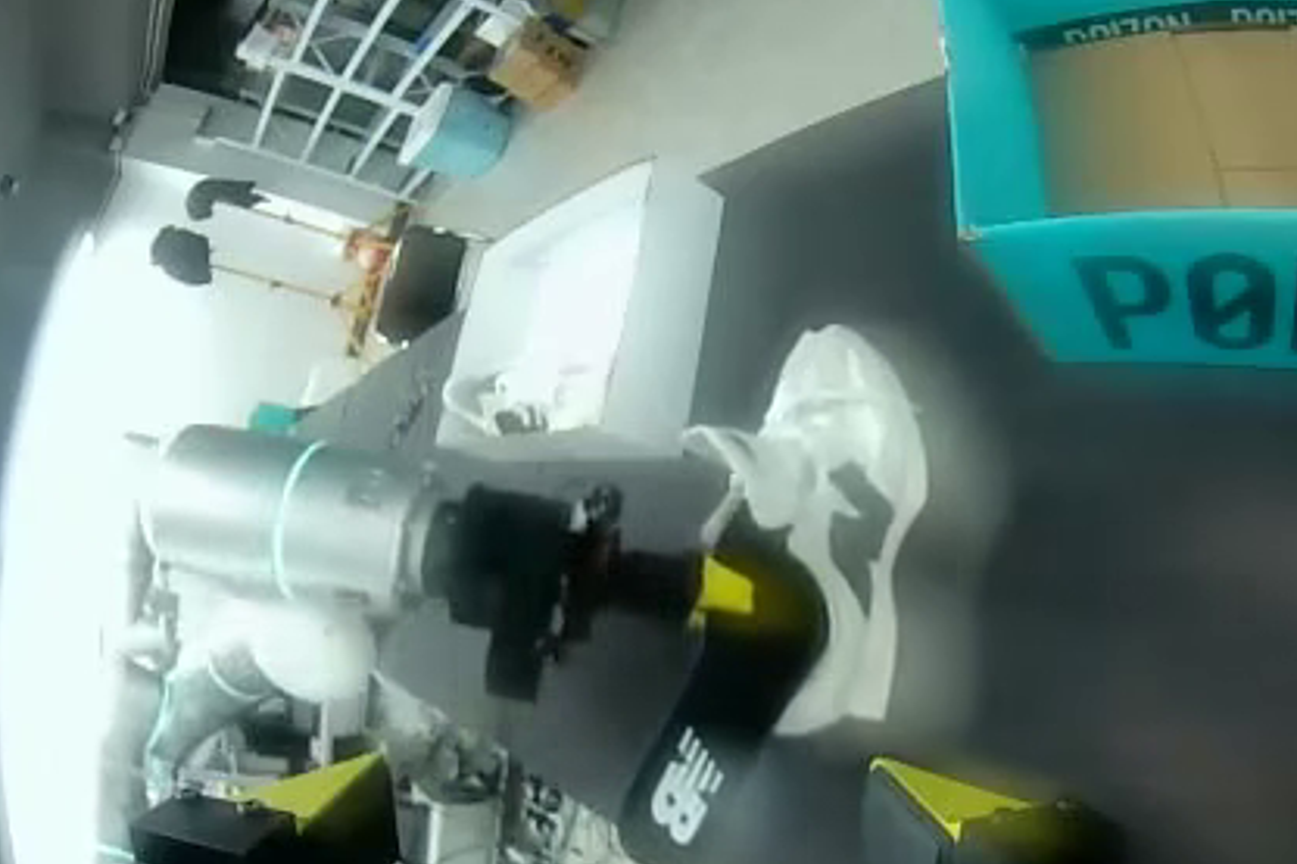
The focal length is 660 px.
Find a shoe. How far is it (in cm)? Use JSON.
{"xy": [834, 463], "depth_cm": 41.0}
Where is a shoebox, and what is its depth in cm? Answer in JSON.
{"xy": [537, 70], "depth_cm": 262.5}
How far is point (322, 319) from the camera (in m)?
4.21
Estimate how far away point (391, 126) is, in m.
3.86
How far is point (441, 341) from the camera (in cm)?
120.7
